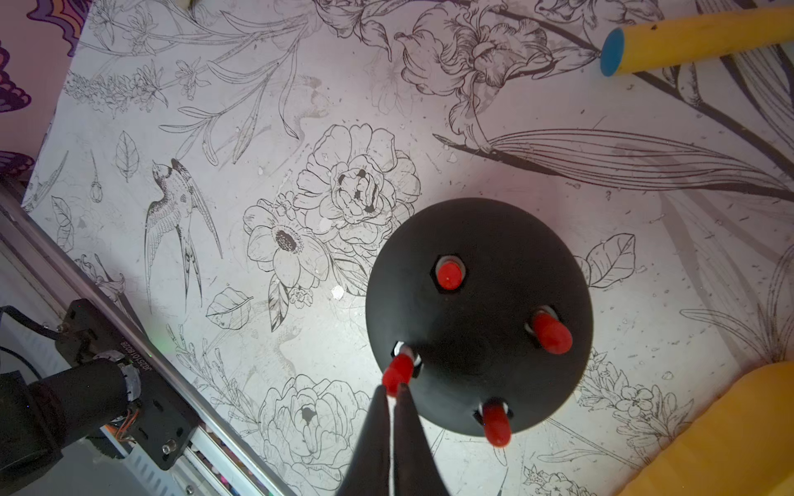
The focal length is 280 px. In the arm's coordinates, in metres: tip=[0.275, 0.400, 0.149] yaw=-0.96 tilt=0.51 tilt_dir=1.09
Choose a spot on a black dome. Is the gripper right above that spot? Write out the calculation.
Black dome: pixel (477, 317)
Spot straight below the gripper: (432, 306)
Offset right in the image ≈ 0.029 m
Offset up in the image ≈ 0.024 m, after correcting for the viewing angle (in raw pixels, the point is below the landing spot)
Image right, in the arm's axes = (cos(yaw), sin(yaw)) = (cos(-0.96), sin(-0.96)) = (0.574, -0.819)
Image up, in the arm's axes = (-sin(yaw), cos(yaw)) = (0.819, 0.574)
Move = offset right × image right + offset up × image up = 0.029 × (0.574, -0.819) + 0.024 × (0.819, 0.574) = (0.036, -0.010) m
Goal = tip + move = (0.275, 0.400) + (0.036, -0.010) = (0.311, 0.390) m
Length of the move = √(0.036² + (-0.010)²) = 0.037 m
Lined up (within 0.02 m)? 0.037 ≥ 0.02, so no
